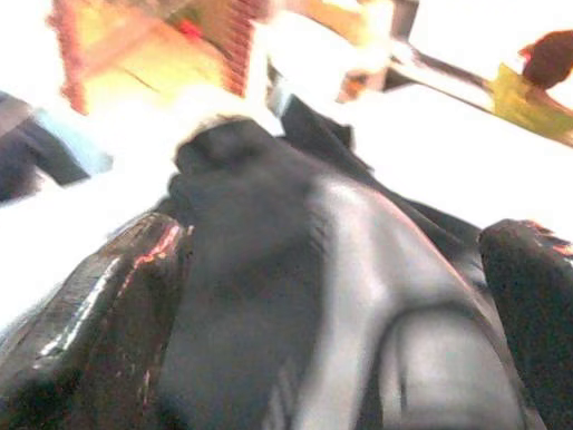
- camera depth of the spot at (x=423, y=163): 54.8 cm
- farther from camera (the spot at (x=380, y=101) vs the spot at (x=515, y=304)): The spot at (x=380, y=101)
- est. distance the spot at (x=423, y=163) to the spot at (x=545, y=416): 48.9 cm
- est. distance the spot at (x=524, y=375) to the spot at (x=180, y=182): 28.8 cm
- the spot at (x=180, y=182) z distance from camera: 34.5 cm
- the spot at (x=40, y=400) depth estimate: 5.6 cm
